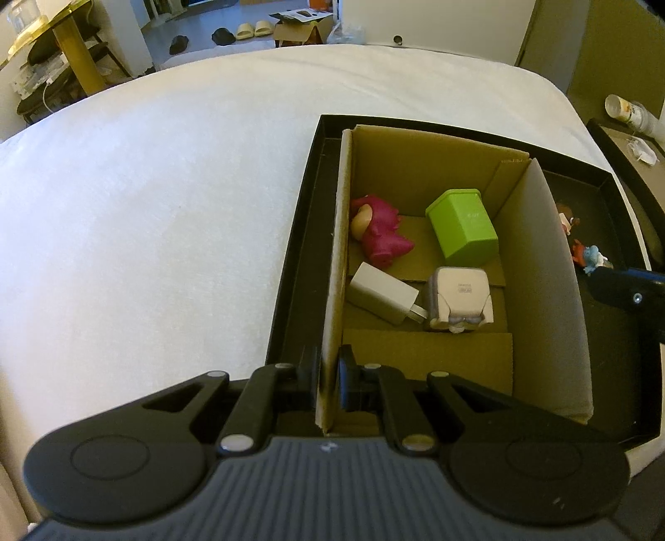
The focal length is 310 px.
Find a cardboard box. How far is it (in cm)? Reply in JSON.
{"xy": [532, 356], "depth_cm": 18.0}
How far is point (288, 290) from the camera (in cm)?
24.4
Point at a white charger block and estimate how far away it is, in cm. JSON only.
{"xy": [373, 290], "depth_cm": 21.0}
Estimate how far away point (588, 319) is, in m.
0.230
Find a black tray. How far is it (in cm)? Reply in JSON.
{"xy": [582, 183], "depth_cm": 30.2}
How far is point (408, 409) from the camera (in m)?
0.070
